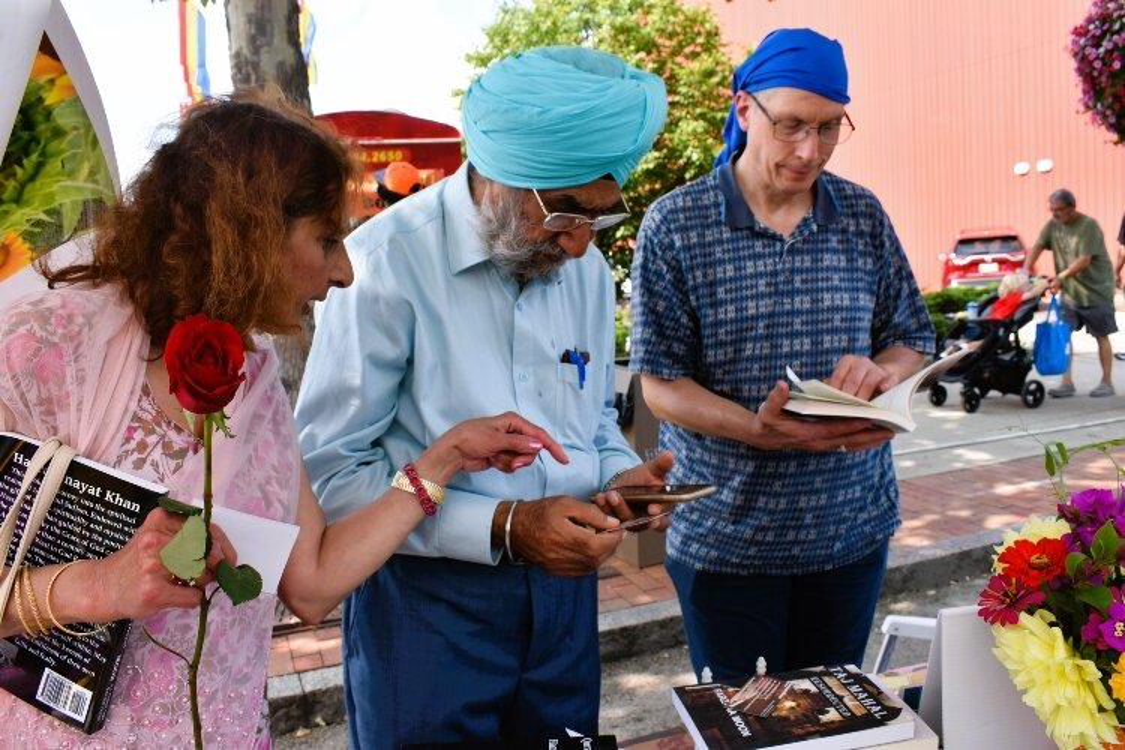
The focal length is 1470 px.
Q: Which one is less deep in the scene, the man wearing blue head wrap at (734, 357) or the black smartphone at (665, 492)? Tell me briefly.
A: the black smartphone
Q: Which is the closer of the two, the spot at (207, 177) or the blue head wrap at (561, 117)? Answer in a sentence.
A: It looks like the spot at (207, 177) is nearer.
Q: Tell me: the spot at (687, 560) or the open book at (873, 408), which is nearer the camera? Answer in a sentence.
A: The open book at (873, 408) is closest.
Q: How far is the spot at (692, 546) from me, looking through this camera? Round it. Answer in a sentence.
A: Its depth is about 2.2 meters.
